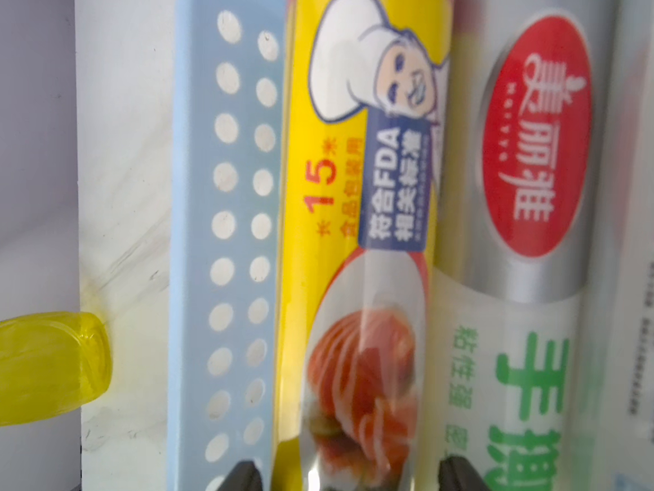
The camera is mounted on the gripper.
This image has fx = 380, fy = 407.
Question: If x were measured rightward from the left edge, which of the light-blue basket at (194, 225) and the image centre would have the higher x, the object or the centre?
Answer: the centre

Question: Turning the image 90 degrees counterclockwise, in which half would the light-blue basket at (194, 225) land, bottom or top?
Answer: bottom

